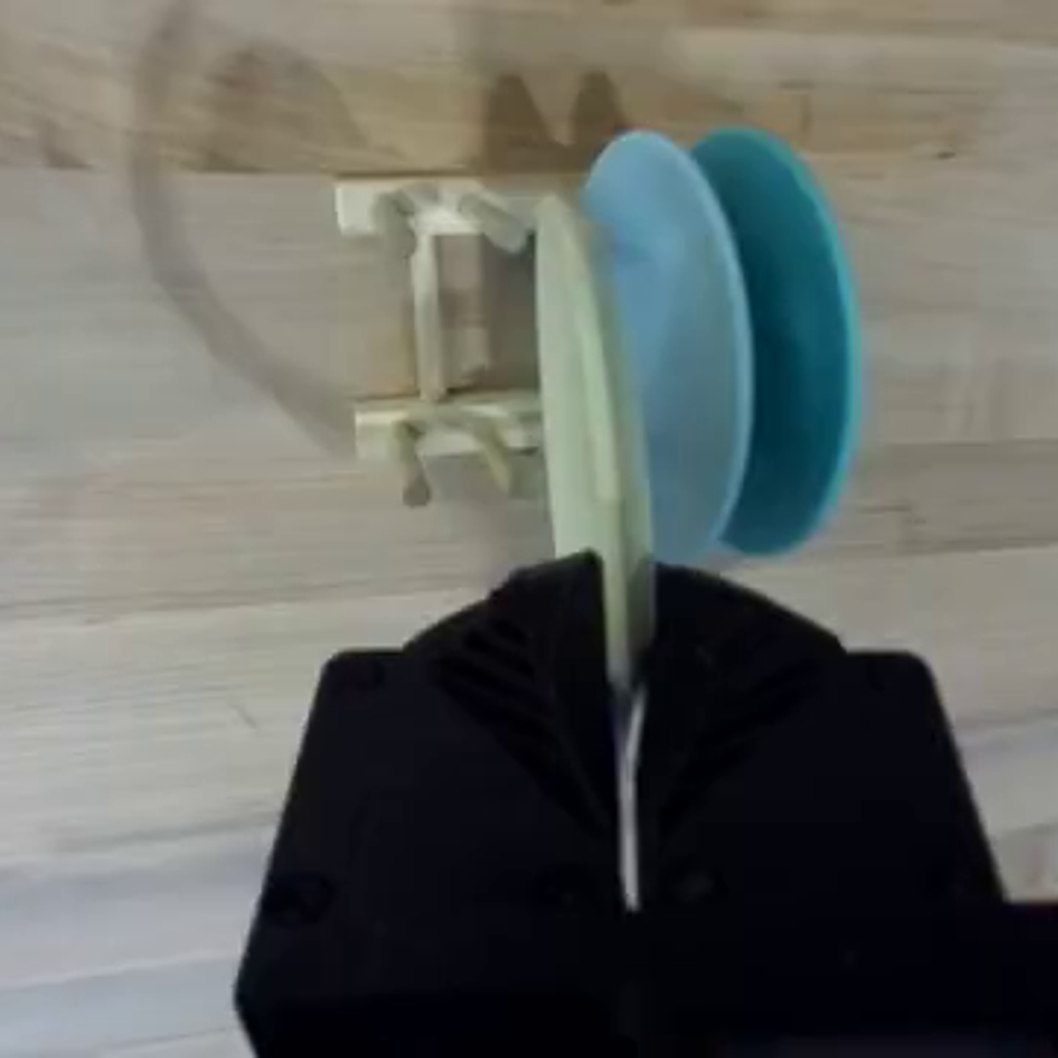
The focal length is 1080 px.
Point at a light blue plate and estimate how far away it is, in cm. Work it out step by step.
Pixel: (650, 204)
Endpoints: (640, 133), (722, 531)
Apparent size = √((722 − 640)² + (531 − 133)²) = 406 px
Physical size ≈ 10.0 cm
Distance from the camera = focal length × physical size ÷ apparent size = 1080 × 10.0 ÷ 406 = 26.6 cm
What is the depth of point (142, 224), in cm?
30.1
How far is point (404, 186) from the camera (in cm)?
30.1
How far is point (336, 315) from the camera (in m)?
0.324
